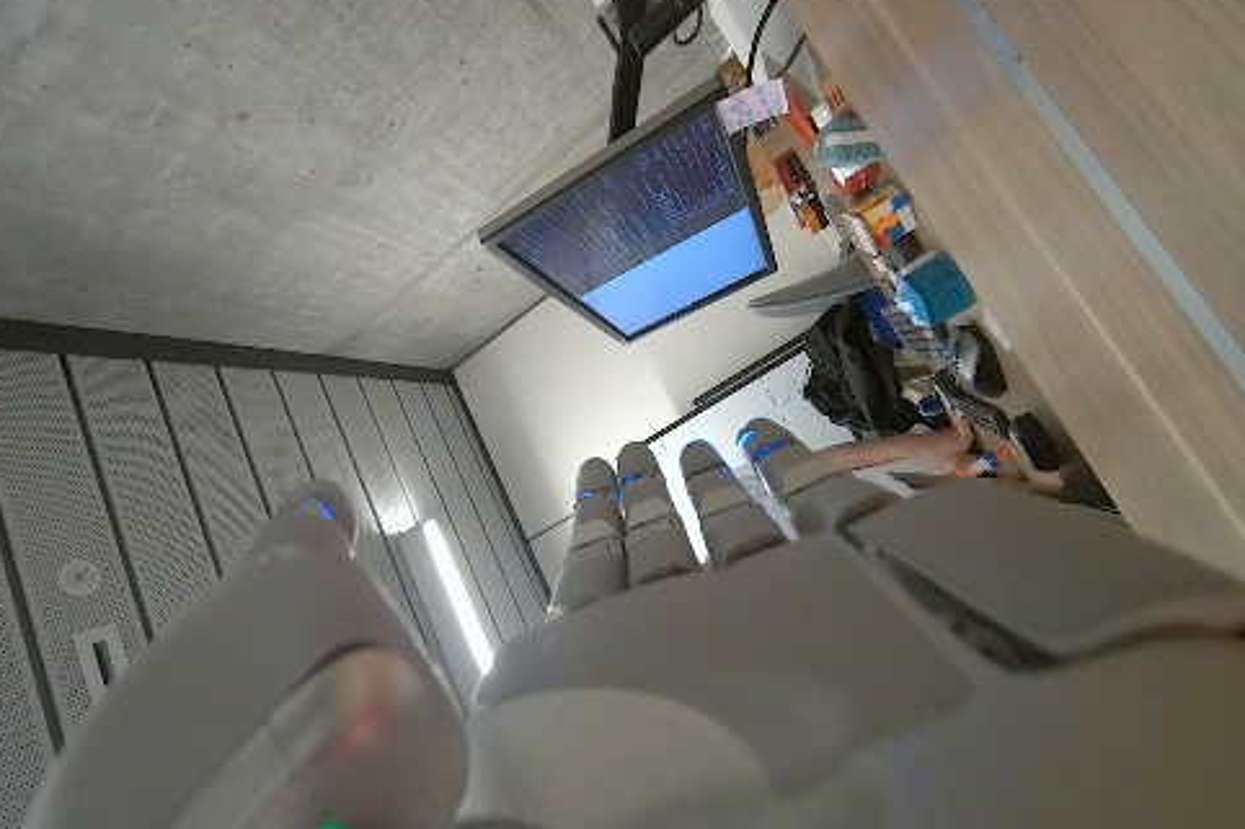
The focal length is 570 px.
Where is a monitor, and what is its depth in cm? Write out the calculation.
Pixel: (636, 236)
Opposite edges: (554, 296), (747, 171)
Apparent span = √((747 − 554)² + (296 − 171)²) = 230 px
True span ≈ 36.3 cm
Depth = focal length × true span ÷ apparent span = 570 × 36.3 ÷ 230 = 90.0 cm
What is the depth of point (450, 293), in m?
2.256
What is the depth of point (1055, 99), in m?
0.298
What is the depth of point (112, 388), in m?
1.483
